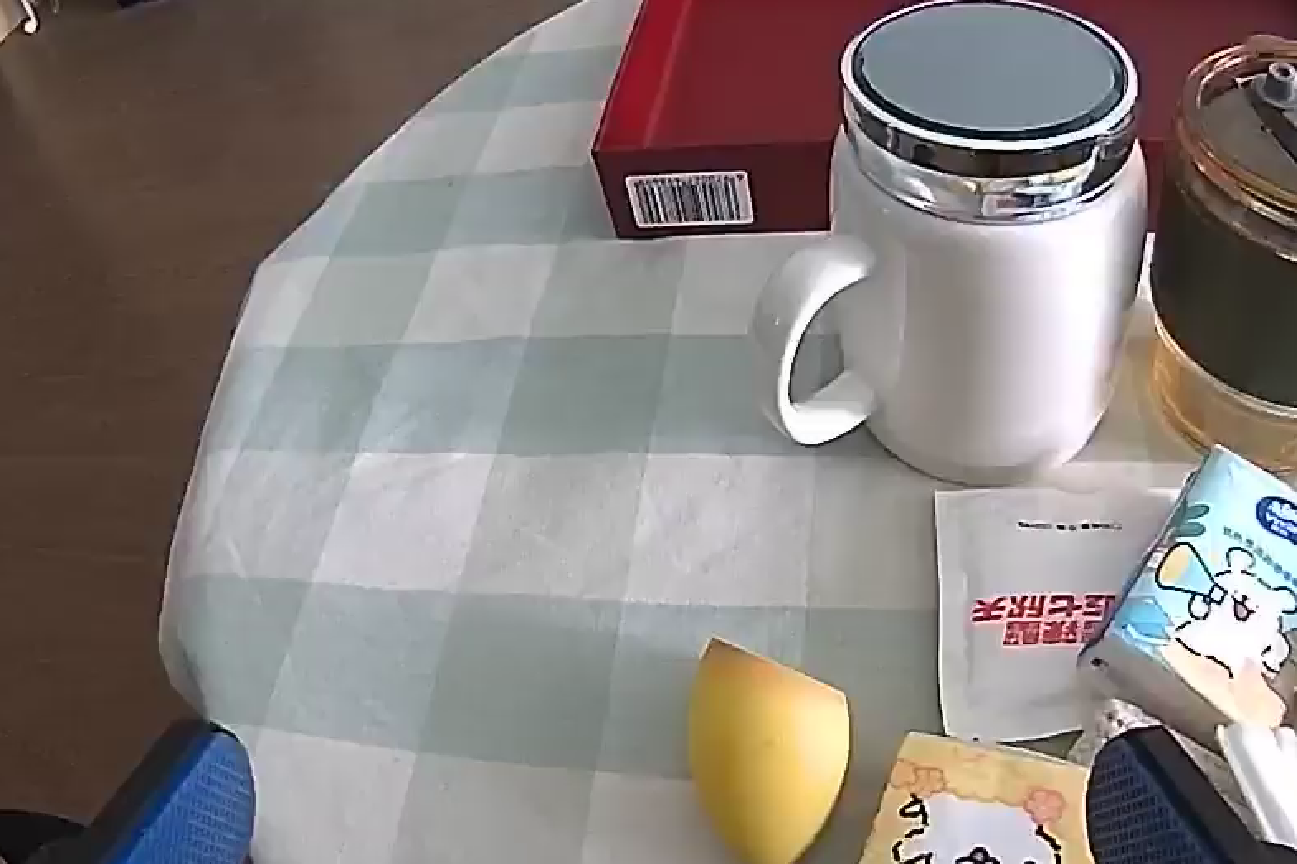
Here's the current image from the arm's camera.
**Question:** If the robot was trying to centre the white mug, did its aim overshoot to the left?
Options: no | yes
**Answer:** yes

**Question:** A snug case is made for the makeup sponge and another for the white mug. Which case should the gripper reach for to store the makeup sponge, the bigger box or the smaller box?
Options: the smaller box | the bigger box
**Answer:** the smaller box

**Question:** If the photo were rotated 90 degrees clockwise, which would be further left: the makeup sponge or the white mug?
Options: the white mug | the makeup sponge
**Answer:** the makeup sponge

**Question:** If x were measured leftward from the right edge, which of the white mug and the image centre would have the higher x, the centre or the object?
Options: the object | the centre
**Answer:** the centre

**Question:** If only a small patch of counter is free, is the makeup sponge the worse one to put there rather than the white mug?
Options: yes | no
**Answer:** no

